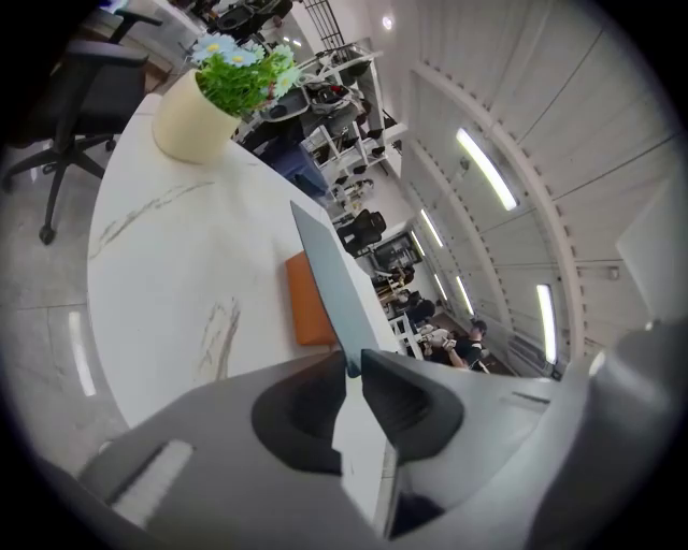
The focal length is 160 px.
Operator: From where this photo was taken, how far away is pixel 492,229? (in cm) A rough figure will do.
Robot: 229
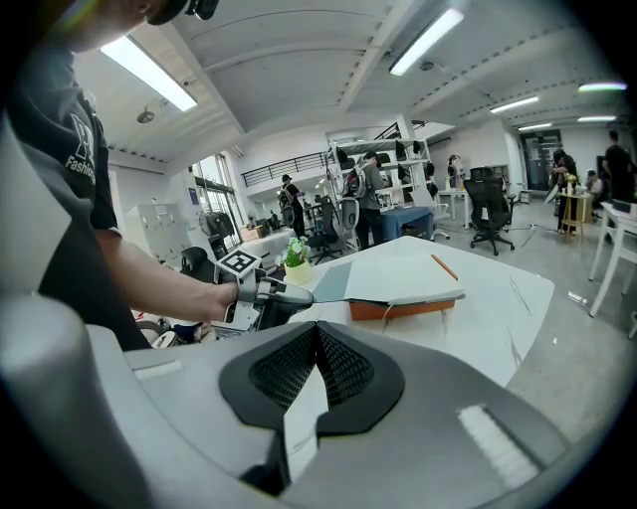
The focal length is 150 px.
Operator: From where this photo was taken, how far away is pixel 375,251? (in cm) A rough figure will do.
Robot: 71
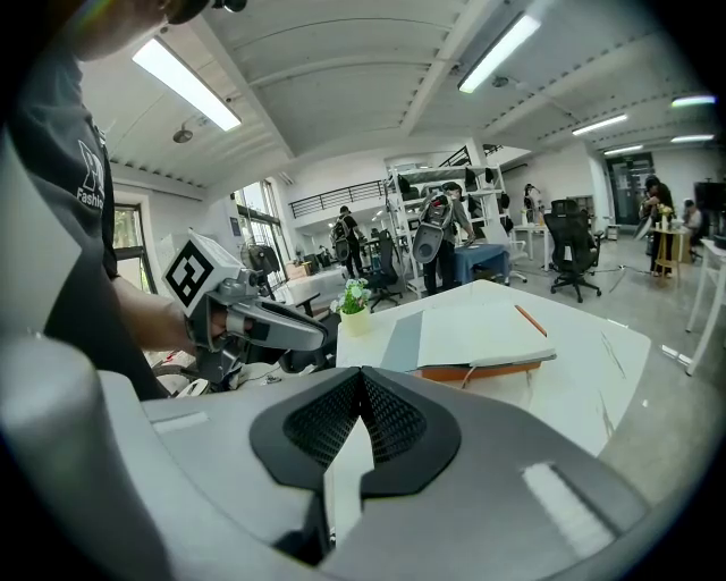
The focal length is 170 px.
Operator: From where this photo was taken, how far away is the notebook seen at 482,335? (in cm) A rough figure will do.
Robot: 27
